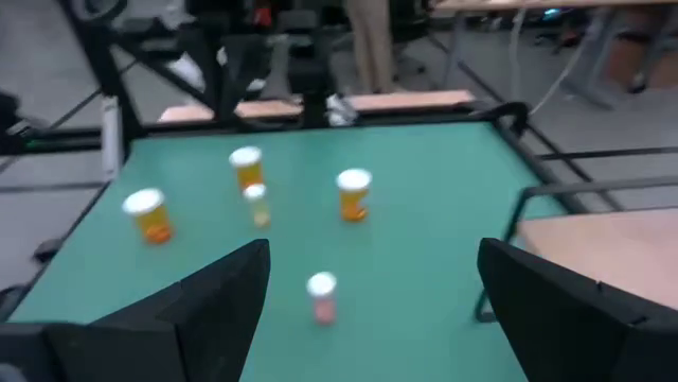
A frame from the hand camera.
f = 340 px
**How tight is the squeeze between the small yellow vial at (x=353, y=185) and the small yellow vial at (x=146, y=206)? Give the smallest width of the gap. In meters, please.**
0.232 m.

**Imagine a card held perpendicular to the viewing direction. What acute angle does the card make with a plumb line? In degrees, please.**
40°.

